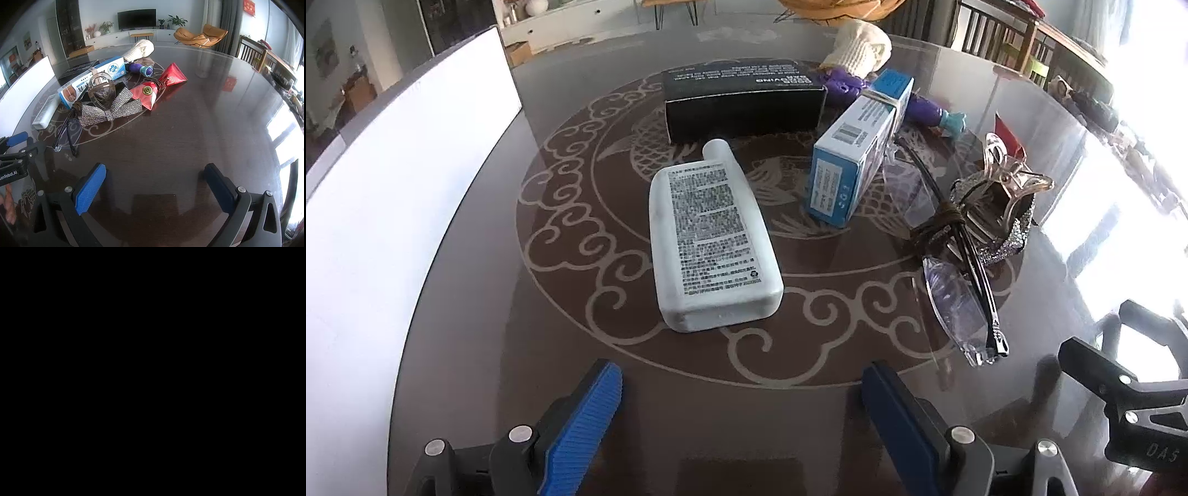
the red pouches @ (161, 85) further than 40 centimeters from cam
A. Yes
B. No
B
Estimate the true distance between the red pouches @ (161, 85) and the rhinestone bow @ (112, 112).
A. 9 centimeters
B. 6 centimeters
A
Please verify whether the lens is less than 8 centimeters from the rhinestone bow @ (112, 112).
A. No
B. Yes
A
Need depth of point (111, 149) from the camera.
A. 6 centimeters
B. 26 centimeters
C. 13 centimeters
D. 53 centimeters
C
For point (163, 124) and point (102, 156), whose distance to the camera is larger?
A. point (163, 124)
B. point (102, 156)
A
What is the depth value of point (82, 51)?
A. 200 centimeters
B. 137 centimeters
A
